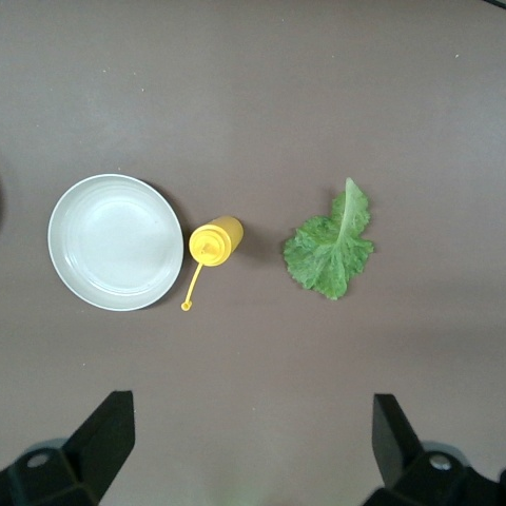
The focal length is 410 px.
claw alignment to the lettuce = Right: 81 mm, up: 24 mm.
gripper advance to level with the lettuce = 415 mm.
